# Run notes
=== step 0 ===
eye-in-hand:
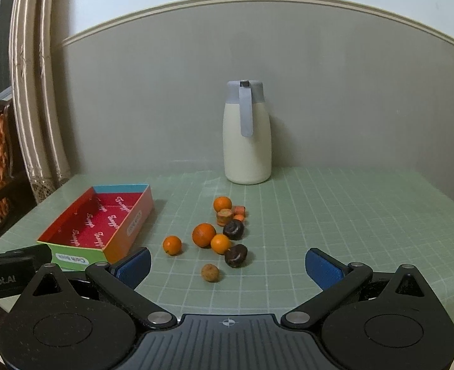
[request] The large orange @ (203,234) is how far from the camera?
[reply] Around 38.9 centimetres.
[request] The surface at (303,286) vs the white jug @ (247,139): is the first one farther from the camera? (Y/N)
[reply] N.
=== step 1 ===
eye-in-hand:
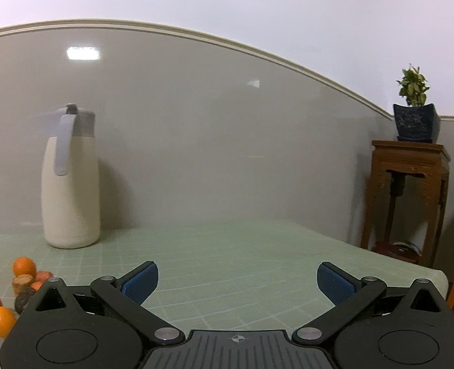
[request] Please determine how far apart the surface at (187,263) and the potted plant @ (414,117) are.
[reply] Around 98.2 centimetres.
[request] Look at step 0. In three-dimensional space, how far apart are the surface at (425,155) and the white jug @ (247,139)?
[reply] Around 71.8 centimetres.
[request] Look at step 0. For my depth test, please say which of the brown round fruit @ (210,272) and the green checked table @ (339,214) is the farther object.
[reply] The green checked table.
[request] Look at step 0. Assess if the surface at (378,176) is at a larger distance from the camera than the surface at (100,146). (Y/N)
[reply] N.
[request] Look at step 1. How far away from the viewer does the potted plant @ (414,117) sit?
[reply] Around 74.0 centimetres.
